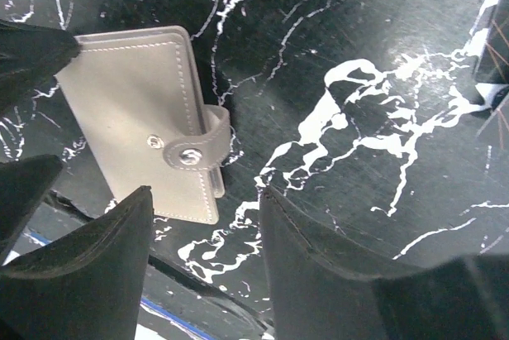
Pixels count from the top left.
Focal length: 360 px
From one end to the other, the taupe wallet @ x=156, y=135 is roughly 0.115 metres.
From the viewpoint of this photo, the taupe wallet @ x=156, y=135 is 0.181 metres away.
